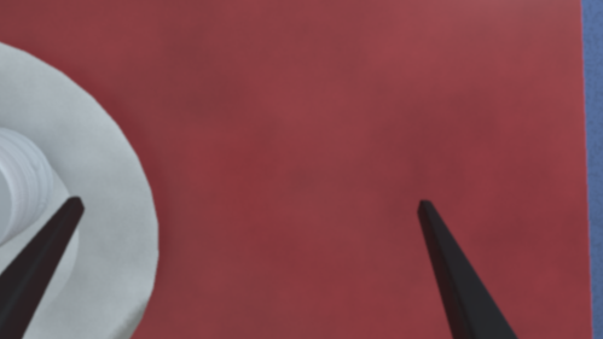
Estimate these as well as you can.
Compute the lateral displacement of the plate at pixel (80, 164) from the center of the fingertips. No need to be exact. It comes to 84 millimeters left.
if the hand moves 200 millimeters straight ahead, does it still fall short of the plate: No
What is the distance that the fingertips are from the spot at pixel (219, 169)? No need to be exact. Close to 100 millimeters.
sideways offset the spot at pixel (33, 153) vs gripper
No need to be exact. It's 101 millimeters left.
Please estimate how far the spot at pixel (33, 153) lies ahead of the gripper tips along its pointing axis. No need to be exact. Approx. 65 millimeters.
